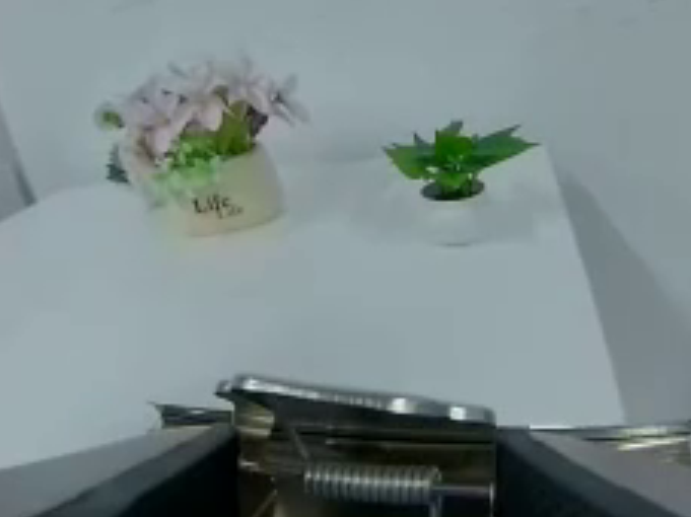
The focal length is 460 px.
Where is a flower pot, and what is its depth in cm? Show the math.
Position in the image: (245, 196)
Endpoints: (168, 222), (278, 178)
Span in pixels = √((278 - 168)² + (222 - 178)²) = 118 px
Physical span ≈ 13.2 cm
Depth = focal length · physical span / span in pixels = 460 · 13.2 / 118 = 51.5 cm
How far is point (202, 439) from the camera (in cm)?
9.5
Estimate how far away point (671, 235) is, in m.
0.618
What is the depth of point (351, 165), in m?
0.636
